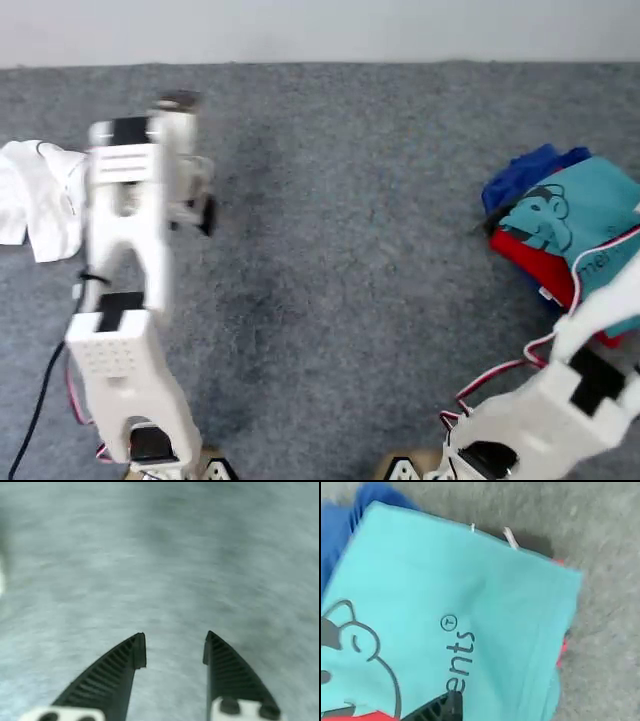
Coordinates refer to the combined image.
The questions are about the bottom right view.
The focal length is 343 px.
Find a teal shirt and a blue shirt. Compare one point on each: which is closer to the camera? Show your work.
Teal shirt: pixel (441, 638), depth ≈ 22.4 cm
Blue shirt: pixel (326, 569), depth ≈ 28.1 cm
Comparison: 22.4 < 28.1
Closer: teal shirt
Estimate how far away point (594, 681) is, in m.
0.296
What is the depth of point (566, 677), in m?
0.296
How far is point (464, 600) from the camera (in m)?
0.228
